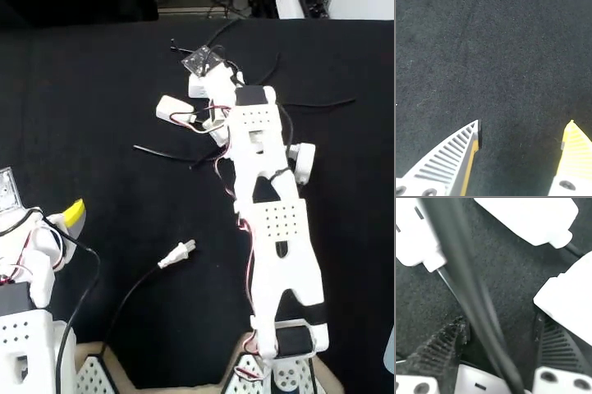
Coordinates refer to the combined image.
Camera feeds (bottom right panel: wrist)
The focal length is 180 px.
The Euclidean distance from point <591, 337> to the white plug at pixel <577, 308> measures 2 cm.
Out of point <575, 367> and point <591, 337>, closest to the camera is point <575, 367>.
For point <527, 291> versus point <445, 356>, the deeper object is point <527, 291>.
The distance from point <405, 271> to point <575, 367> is 10 cm.
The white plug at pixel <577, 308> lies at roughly 10 cm from the camera.
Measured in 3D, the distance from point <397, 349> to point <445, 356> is 4 cm.
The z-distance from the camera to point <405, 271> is 10 cm.
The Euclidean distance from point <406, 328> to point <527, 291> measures 8 cm.
